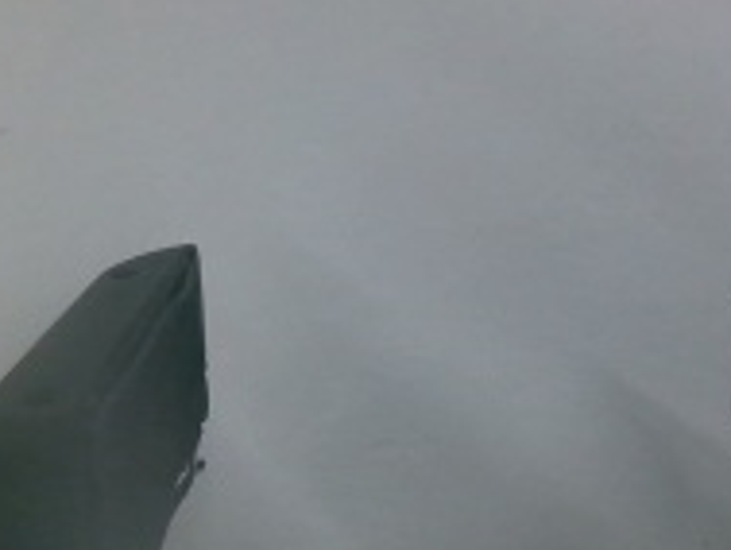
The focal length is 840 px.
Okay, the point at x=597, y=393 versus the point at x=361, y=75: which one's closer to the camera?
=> point at x=597, y=393
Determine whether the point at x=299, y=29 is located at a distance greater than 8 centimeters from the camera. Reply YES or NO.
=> YES
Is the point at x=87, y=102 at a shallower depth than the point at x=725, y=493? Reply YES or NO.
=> NO
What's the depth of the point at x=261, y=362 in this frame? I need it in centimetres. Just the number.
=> 13.0
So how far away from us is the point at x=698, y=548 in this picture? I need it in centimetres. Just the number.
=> 11.4
